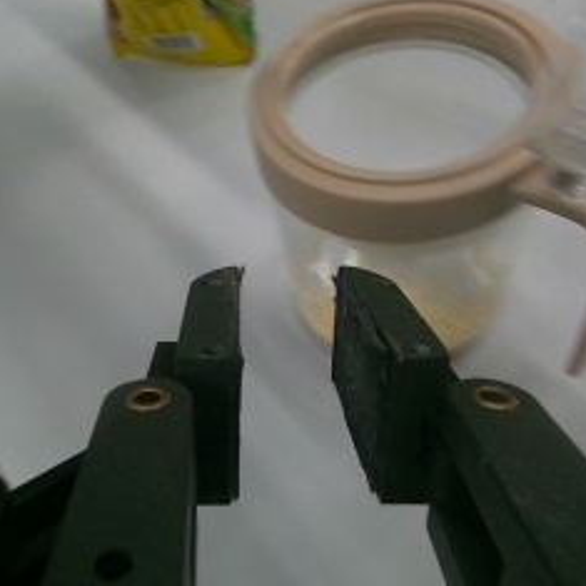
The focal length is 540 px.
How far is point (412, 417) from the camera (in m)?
0.08
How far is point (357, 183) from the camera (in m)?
0.12
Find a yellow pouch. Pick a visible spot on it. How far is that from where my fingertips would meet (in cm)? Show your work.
Where the fingertips would meet: pixel (289, 318), depth ≈ 11.2 cm
Yellow pouch: pixel (170, 23), depth ≈ 28.4 cm
Ahead = object depth - fingertip depth = 28.4 - 11.2 = 17.2 cm
Right of the fingertips ≈ -4.8 cm
Down from the fingertips ≈ -14.5 cm
Distance = √(ahead² + right² + down²) = √(17.2² + (-4.8)² + (-14.5)²) = 23.0 cm
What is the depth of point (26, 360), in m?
0.23
